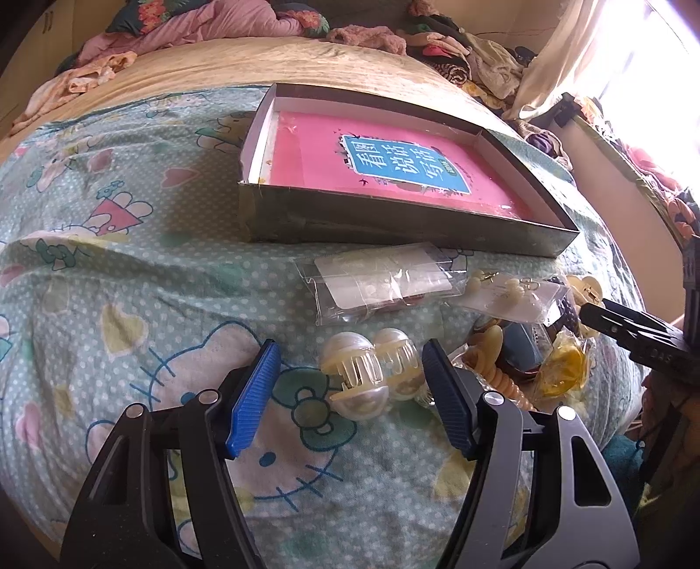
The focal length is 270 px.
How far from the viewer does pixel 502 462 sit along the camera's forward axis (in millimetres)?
45

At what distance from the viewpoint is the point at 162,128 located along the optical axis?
0.634 ft

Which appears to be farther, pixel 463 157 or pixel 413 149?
pixel 463 157

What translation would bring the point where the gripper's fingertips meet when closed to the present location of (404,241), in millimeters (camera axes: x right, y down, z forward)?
(35, -59, 37)

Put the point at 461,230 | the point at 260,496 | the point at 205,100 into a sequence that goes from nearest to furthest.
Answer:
the point at 260,496 → the point at 461,230 → the point at 205,100

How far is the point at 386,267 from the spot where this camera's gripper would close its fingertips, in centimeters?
4.6

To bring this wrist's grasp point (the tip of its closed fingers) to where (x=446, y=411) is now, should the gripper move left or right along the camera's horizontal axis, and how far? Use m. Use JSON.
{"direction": "right", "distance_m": 0.032}

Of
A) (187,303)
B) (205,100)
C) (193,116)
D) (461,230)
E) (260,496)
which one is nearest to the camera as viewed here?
(260,496)

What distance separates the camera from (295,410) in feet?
0.350

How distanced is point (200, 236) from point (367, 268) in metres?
0.099

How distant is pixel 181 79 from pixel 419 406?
23.58 inches

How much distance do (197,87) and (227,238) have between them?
36.4 centimetres

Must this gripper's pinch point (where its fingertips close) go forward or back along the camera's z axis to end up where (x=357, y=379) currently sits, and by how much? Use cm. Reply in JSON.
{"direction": "back", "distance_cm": 3.4}

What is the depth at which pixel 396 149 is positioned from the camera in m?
0.256

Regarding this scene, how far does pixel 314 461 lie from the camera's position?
95 mm

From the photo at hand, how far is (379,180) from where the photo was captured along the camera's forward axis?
0.690ft

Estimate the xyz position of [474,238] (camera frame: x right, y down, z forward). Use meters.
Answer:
(0.089, -0.029, 0.177)

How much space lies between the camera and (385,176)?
0.216 metres

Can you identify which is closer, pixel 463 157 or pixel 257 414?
pixel 257 414

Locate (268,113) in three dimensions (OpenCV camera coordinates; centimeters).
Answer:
(-8.1, -16.7, 22.5)

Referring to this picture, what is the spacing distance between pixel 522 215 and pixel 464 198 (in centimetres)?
8.1

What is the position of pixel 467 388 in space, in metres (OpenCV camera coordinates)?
(0.039, 0.036, 0.077)

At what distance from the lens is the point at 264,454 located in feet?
0.303

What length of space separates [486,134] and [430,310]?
1.054 ft

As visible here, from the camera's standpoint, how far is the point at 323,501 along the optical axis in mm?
86

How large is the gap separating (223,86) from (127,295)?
1.261 feet
